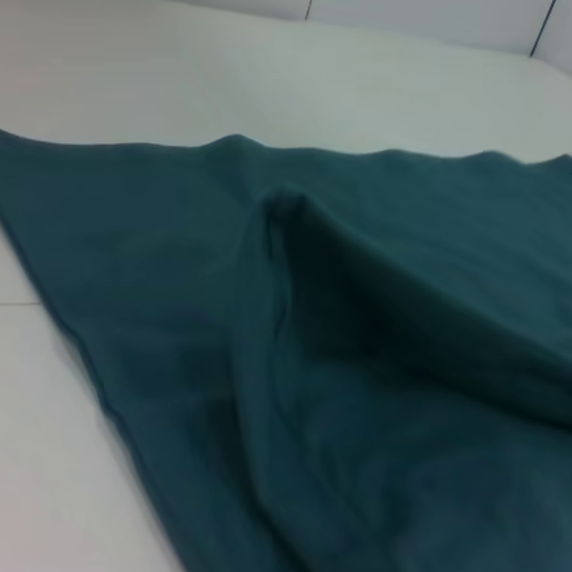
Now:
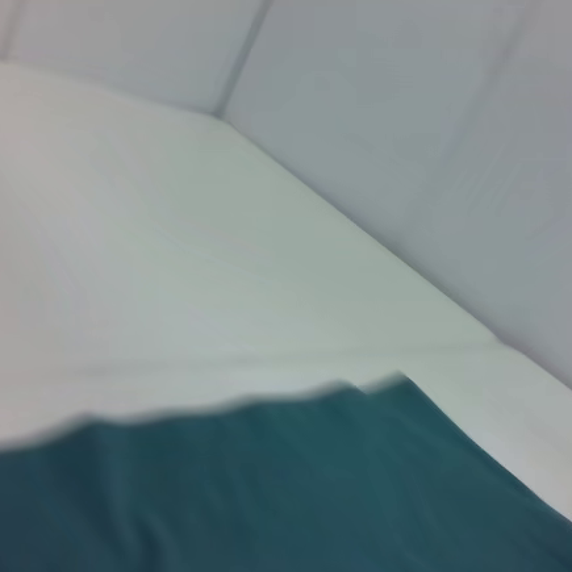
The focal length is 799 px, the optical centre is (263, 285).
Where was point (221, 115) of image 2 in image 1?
[534, 54]
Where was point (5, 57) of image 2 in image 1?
[307, 12]
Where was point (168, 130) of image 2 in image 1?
[479, 67]
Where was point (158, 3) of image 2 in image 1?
out of view
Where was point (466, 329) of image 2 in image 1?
out of view
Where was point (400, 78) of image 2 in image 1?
out of view
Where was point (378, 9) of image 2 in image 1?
out of view
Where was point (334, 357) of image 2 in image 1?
out of view
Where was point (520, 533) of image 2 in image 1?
out of view
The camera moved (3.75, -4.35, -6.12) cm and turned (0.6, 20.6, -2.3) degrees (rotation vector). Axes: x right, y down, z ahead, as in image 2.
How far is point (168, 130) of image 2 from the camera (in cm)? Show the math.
Same point in image 1: (479, 67)
Lens distortion: small
With the camera's turn undone = (479, 67) rotated by (-0.6, -20.6, 2.3) degrees = (194, 86)
Disparity in y = 86 - 130 = -44 px
Pixels from centre = 86 - 285 = -199 px
Depth = (focal length * move down - pixels from centre * move ahead) / disparity = (799 * (-4.35) - (-199) * (-6.12)) / (-44) = (-3475.65 - 1217.88) / (-44) = -4693.53 / (-44) = 106.7 cm
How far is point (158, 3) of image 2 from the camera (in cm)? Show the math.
Same point in image 1: out of view, so can't triangulate
Depth ~ 109.0 cm
